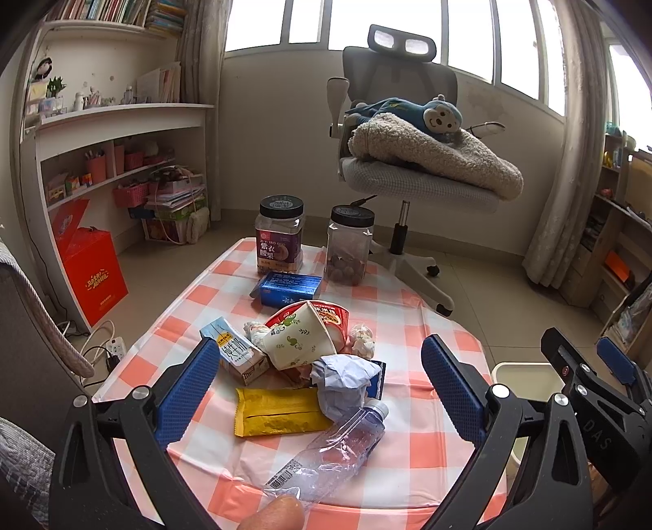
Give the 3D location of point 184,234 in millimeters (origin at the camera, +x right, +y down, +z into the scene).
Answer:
(-747, -198, 1229)

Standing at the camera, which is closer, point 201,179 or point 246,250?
point 246,250

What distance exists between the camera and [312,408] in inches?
11.50

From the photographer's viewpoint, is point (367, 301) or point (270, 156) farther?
point (270, 156)

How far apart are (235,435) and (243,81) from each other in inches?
60.93

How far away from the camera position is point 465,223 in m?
1.298

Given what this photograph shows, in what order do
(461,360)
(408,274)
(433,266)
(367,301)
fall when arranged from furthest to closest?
(433,266), (408,274), (367,301), (461,360)

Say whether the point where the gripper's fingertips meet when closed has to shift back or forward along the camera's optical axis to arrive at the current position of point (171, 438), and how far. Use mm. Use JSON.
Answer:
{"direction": "back", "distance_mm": 72}

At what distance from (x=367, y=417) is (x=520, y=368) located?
0.359 meters

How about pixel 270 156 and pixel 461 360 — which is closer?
pixel 461 360

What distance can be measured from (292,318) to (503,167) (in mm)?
704

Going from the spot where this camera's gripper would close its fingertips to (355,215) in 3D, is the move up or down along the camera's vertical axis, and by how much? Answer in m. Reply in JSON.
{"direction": "up", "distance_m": 0.149}

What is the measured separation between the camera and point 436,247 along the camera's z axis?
139.7 cm

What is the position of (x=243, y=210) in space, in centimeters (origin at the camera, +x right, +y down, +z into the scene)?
(-47.8, -37.1, 147.2)

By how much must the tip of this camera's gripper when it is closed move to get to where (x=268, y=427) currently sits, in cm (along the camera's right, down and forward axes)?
(-6.4, 16.0, 13.2)

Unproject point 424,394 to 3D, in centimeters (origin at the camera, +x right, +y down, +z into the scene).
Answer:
(15.9, 18.9, 32.7)

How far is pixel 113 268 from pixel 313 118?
1.187 metres

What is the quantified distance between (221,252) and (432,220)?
1.176 meters

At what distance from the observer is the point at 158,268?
3.369 feet

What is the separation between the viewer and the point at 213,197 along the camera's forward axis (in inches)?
52.75

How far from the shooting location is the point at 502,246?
129.9 cm

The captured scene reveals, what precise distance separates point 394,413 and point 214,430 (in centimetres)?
24.5

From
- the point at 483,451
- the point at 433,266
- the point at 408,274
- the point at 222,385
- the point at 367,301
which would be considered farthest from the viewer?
the point at 433,266

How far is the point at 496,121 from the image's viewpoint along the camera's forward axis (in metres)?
0.954

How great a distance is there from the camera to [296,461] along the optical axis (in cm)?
22.6

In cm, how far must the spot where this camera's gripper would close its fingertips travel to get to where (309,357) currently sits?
20.0

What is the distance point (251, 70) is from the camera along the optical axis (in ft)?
3.402
